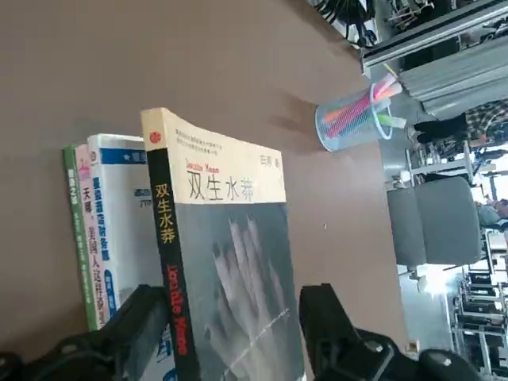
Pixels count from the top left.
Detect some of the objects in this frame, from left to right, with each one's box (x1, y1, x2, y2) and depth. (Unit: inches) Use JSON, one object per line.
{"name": "green book", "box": [64, 145, 98, 331], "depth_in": 7.7}
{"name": "pink book", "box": [75, 144, 109, 329], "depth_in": 7.5}
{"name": "white and blue book", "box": [87, 134, 176, 381], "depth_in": 7.1}
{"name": "blue mesh pen holder", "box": [315, 83, 392, 152], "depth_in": 18.5}
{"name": "gray office chair", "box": [387, 178, 481, 267], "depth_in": 61.3}

